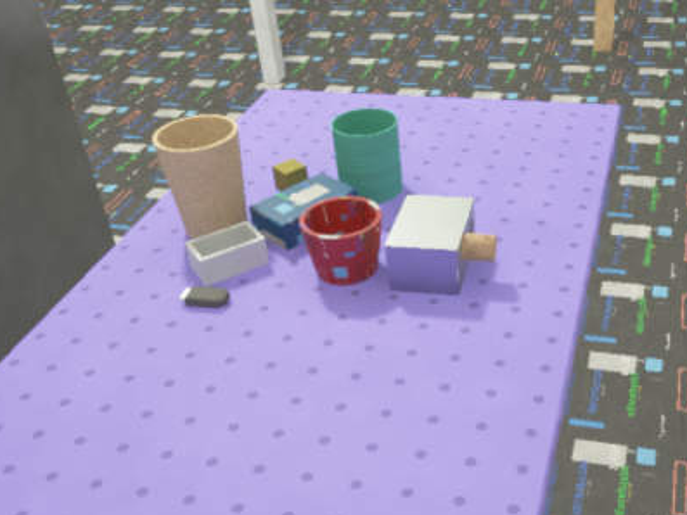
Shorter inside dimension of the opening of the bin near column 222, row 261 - 3.6 cm
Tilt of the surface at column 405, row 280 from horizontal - 90°
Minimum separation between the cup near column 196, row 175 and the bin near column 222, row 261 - 2.8 cm
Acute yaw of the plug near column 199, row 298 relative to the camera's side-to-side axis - 17°
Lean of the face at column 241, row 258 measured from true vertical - 1°
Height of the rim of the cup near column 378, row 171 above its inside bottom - 8.2 cm
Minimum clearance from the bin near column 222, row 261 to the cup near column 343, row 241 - 4.8 cm
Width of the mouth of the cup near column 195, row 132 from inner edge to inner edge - 8.0 cm
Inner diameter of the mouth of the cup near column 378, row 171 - 7.2 cm
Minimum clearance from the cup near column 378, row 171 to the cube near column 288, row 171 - 3.8 cm
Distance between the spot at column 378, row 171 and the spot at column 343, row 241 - 17.4 cm
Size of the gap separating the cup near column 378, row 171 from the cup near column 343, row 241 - 8.9 cm
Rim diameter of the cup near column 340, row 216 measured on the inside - 7.2 cm
